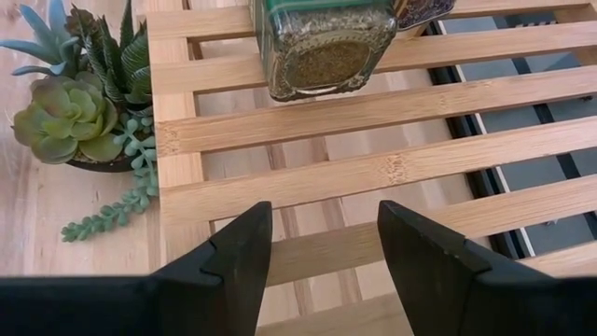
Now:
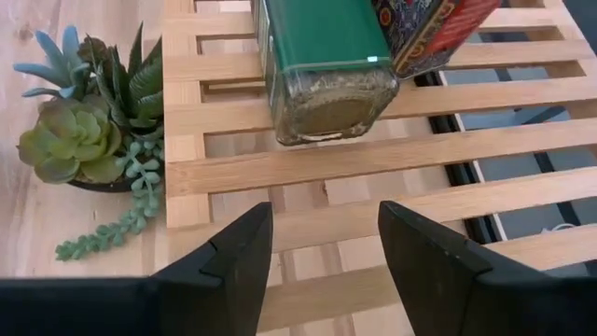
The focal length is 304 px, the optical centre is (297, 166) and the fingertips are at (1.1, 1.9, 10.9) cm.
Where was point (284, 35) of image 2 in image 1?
out of view
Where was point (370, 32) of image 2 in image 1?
out of view
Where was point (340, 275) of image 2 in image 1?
[342, 230]
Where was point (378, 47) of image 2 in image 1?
out of view
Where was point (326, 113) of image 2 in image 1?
[319, 59]
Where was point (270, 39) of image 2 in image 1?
out of view
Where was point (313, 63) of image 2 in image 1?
[303, 1]
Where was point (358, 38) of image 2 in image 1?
out of view
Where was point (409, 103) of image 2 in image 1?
[408, 53]
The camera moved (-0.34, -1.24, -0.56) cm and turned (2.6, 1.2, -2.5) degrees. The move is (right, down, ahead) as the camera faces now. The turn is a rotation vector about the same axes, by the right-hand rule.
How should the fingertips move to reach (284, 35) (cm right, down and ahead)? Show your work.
In image 1: out of view, so can't triangulate
Estimated depth: about 9.9 cm
Right of the camera = (x - centre x) * depth / focal length = (284 - 297) * 9.9 / 304 = -0.4 cm
Down from the camera = (y - centre y) * depth / focal length = (35 - 166) * 9.9 / 304 = -4.3 cm
From the fingertips = (right, down, depth) - fingertips = (-0.4, -4.3, 9.9) - (1.1, 1.9, 10.9) = (-1.5, -6.2, -1.0) cm
Between the fingers? no
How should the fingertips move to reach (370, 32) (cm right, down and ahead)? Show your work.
In image 1: out of view, so can't triangulate
Estimated depth: about 10.3 cm
Right of the camera = (x - centre x) * depth / focal length = (370 - 297) * 10.3 / 304 = 2.5 cm
Down from the camera = (y - centre y) * depth / focal length = (32 - 166) * 10.3 / 304 = -4.5 cm
From the fingertips = (right, down, depth) - fingertips = (2.5, -4.5, 10.3) - (1.1, 1.9, 10.9) = (1.4, -6.4, -0.6) cm
Between the fingers? no
